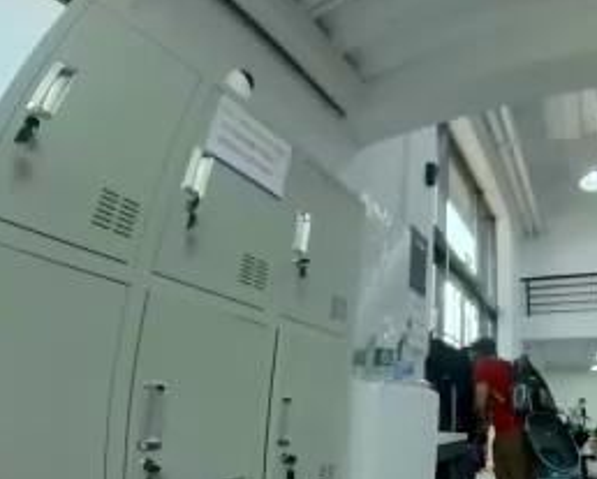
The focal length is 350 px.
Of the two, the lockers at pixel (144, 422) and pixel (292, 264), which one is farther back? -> pixel (292, 264)
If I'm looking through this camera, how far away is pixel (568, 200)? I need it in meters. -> ~5.29 m
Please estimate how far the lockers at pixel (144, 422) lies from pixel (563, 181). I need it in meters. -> ~6.61 m
